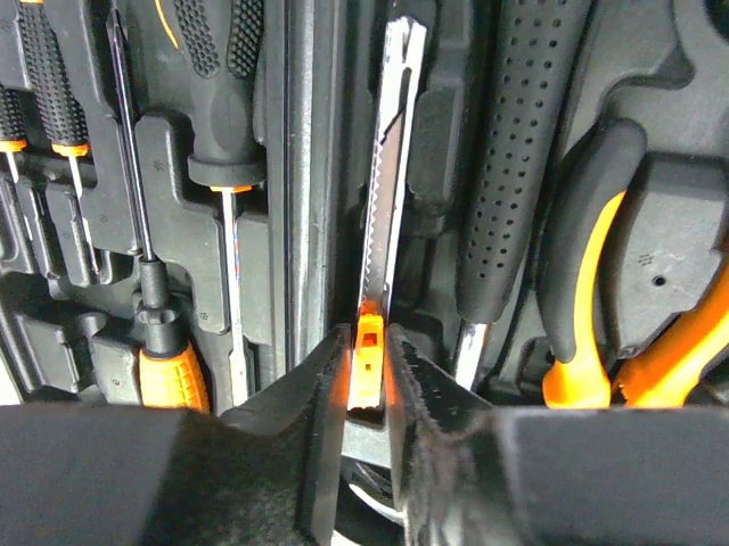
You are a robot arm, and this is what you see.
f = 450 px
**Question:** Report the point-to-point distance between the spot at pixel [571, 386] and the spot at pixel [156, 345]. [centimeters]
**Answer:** 15.2cm

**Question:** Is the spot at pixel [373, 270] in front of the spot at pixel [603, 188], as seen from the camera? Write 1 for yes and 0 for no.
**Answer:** 0

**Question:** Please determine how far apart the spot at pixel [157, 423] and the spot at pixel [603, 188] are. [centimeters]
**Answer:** 11.0cm

